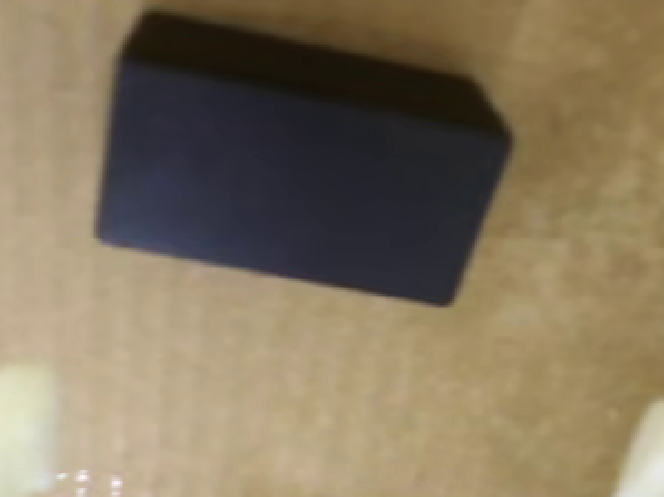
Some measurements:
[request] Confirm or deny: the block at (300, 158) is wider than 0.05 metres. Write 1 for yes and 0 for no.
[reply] 0
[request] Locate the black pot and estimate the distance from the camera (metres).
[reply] not in view
